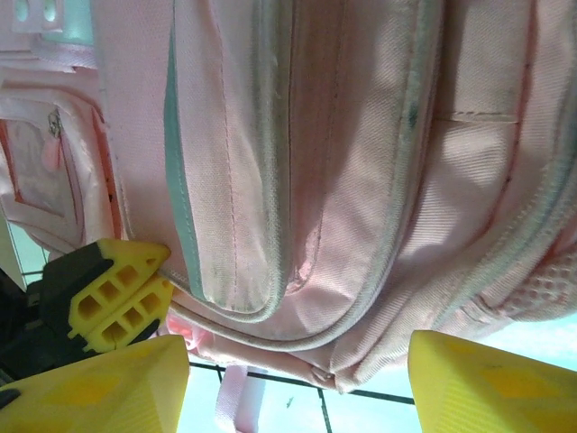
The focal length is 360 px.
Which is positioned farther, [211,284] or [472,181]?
[211,284]

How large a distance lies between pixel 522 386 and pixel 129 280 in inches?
6.95

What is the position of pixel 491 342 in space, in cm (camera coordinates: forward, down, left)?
(16.4, 5.7, -9.4)

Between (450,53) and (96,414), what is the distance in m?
0.130

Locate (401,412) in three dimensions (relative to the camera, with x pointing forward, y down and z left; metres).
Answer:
(0.201, 0.109, -0.065)

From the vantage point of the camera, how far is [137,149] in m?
0.183

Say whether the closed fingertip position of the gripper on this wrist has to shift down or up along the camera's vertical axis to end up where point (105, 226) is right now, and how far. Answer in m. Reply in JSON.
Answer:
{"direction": "up", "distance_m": 0.030}

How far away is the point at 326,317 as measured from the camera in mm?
159

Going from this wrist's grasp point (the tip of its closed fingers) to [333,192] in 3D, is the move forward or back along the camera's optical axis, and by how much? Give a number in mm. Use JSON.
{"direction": "forward", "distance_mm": 46}

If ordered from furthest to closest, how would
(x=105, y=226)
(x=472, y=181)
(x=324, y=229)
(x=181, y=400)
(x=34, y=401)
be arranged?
(x=105, y=226) > (x=324, y=229) > (x=472, y=181) > (x=181, y=400) > (x=34, y=401)

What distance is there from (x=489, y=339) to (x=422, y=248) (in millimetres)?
67

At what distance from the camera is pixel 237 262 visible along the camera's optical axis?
0.494 ft

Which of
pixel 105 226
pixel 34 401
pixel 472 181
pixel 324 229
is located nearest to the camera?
pixel 34 401

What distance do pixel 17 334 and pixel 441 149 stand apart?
19.3 cm

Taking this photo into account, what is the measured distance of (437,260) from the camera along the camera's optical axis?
0.439 feet

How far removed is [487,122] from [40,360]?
8.28 inches

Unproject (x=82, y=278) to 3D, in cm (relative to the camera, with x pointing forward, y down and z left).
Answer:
(17.3, 2.8, 10.0)

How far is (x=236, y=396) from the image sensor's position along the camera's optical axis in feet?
0.929

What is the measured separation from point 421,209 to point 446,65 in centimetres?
4.9

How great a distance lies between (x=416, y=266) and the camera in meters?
0.140

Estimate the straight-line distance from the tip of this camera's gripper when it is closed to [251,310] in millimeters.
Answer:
68

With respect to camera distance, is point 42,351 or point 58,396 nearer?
point 58,396

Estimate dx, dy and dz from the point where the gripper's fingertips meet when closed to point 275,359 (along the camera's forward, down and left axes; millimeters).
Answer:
(101, 42, 9)

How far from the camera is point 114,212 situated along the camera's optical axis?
0.749ft

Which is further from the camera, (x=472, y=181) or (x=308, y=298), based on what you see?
(x=308, y=298)

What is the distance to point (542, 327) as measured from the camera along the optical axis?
15.2 cm

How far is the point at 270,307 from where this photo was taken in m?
0.152
